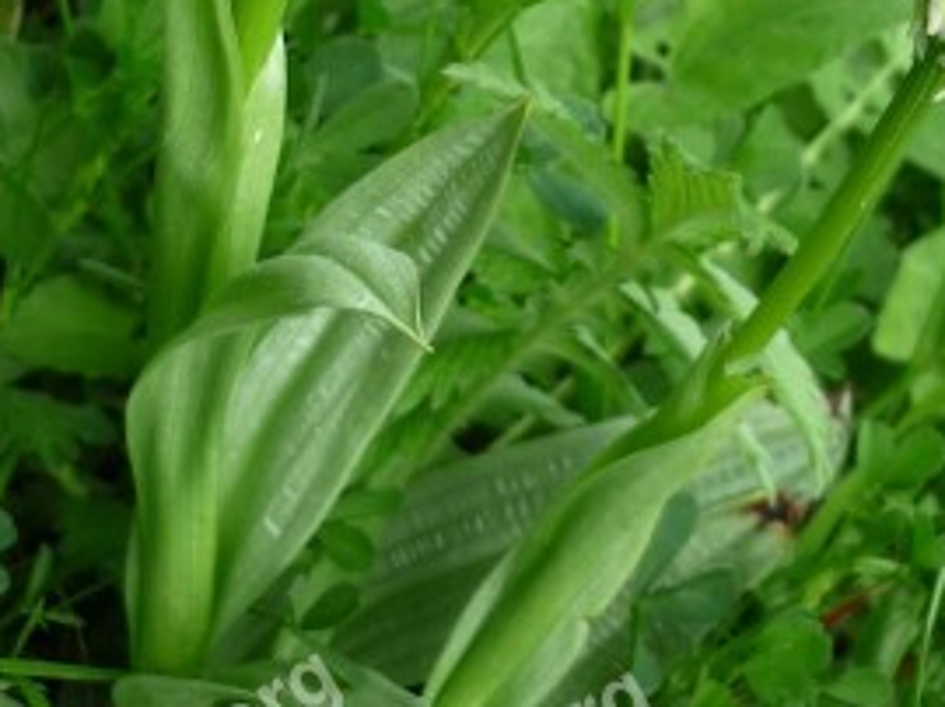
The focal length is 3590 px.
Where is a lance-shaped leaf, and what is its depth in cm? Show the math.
Location: (292, 390)
Edges: (138, 642), (516, 110)
Span in the image = √((516 - 138)² + (642 - 110)²) = 653 px
Real span ≈ 7.2 cm
Distance = focal length · real span / span in the image = 3590 · 7.2 / 653 = 39.6 cm
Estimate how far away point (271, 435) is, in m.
0.401
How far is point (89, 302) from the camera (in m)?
0.436
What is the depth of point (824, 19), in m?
0.505
